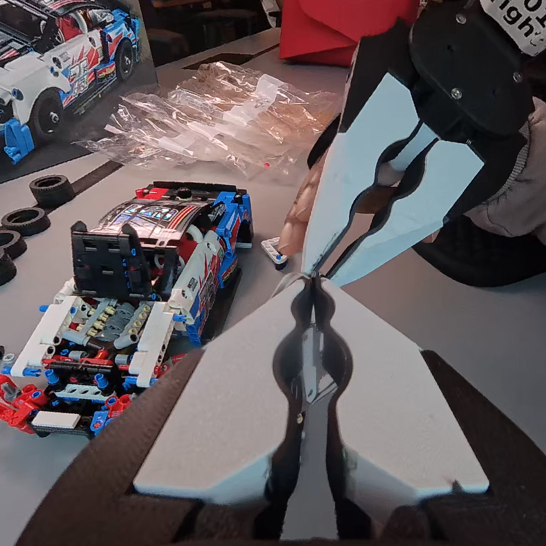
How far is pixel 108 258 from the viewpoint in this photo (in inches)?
10.49

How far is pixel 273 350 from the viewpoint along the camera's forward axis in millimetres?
95

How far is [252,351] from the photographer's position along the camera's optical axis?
0.313 feet

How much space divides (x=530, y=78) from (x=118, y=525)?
1118 mm

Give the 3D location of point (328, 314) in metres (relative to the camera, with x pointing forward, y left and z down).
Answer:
(0.115, -0.018, 0.014)

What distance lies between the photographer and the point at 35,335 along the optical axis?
26.5 centimetres

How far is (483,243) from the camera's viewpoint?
1.147 feet

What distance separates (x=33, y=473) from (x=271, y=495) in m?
0.220

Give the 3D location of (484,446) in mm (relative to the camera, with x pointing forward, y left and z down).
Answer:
(64, -41, 34)

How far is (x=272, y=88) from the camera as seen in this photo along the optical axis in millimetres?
665

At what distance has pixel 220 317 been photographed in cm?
31.2

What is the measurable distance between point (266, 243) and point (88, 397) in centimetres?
21.5

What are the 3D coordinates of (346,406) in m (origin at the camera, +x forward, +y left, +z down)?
(0.076, -0.016, 0.029)

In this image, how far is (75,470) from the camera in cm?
6.7

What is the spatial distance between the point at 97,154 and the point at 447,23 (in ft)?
1.910

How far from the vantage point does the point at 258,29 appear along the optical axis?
2932 mm
